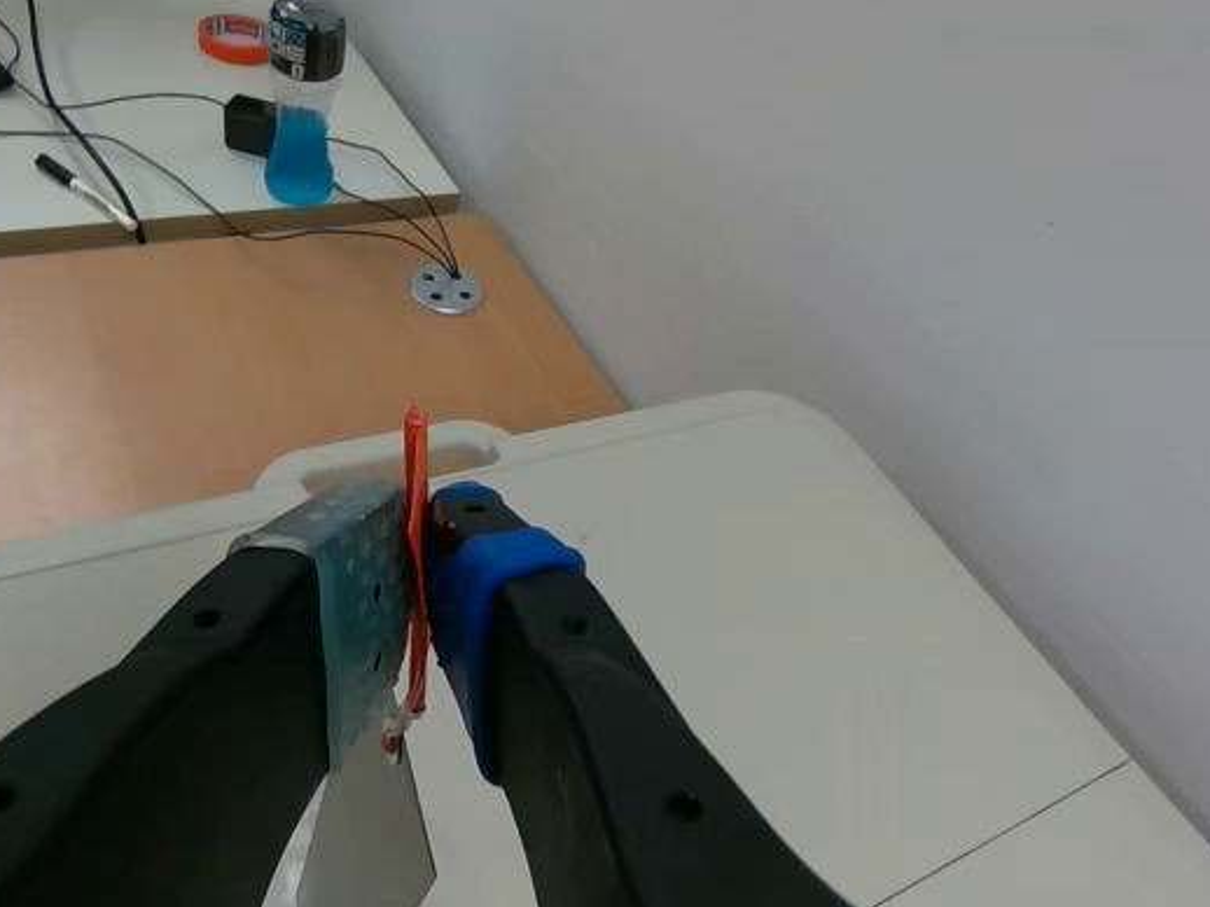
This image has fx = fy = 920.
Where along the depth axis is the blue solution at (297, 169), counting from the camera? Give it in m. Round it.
Roughly 0.92 meters.
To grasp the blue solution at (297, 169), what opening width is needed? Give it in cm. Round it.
Roughly 6 centimeters.
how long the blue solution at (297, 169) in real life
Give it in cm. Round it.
Roughly 9 centimeters.
